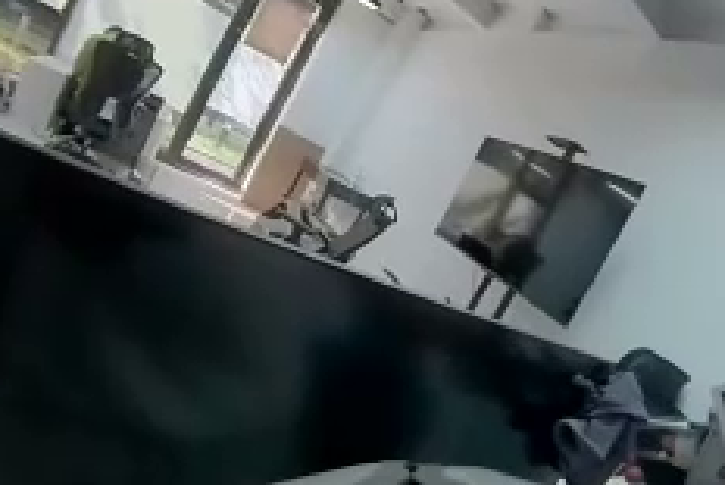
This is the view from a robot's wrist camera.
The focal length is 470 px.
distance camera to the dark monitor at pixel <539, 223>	89.7 in
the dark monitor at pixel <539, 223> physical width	26.0 in
